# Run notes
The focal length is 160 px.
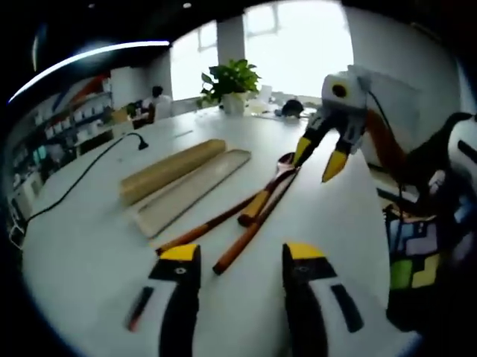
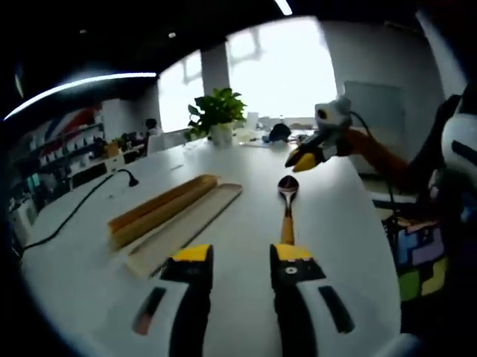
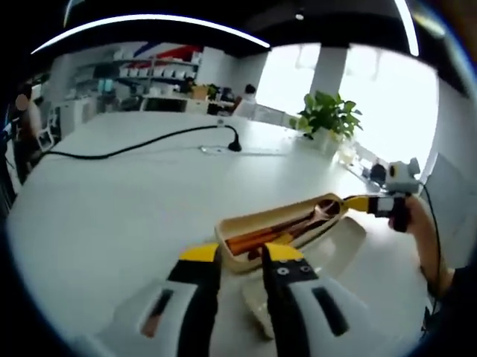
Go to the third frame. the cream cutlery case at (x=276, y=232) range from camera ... 16.2 cm
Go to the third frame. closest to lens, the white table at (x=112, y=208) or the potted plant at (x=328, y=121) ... The white table
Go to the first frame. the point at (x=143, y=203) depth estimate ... 18.9 cm
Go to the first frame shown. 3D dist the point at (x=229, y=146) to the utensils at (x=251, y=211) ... 23.7 cm
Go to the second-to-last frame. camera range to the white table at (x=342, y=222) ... 16.6 cm
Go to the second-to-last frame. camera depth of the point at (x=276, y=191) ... 27.8 cm
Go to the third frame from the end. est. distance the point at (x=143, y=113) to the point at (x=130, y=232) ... 301.1 cm
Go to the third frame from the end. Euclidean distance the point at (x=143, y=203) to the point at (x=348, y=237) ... 26.2 cm
